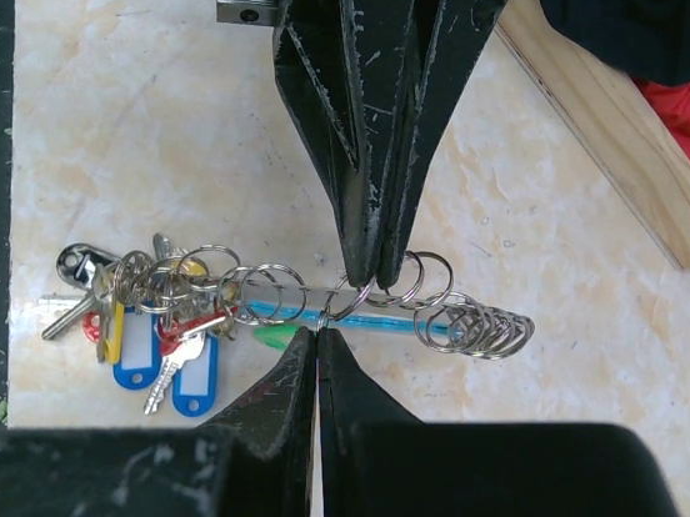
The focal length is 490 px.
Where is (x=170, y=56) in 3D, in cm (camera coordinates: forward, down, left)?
(28.7, -11.9, 10.3)

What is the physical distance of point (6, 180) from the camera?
0.25 metres

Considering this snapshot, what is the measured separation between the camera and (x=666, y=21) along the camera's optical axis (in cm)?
32.5

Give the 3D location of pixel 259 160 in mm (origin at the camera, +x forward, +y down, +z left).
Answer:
(296, -59, 52)

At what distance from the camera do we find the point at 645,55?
1.102 feet

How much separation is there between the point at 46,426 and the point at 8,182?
12.9cm

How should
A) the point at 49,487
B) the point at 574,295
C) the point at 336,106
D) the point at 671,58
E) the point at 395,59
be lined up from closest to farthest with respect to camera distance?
the point at 49,487
the point at 395,59
the point at 336,106
the point at 671,58
the point at 574,295

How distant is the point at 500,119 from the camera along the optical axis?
14.76 inches

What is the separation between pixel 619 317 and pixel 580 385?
6.8cm

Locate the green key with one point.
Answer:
[274, 336]

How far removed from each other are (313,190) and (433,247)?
9.1cm

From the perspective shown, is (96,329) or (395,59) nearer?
(395,59)

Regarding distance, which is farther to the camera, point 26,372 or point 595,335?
point 595,335

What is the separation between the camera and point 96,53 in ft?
0.89

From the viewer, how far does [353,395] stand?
0.09 meters

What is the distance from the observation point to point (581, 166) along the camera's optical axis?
40.0 cm

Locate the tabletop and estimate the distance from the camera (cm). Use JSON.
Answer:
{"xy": [121, 118], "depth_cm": 27.0}

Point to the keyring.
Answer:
[428, 302]

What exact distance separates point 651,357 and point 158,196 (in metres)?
0.39

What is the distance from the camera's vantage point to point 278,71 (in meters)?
0.16
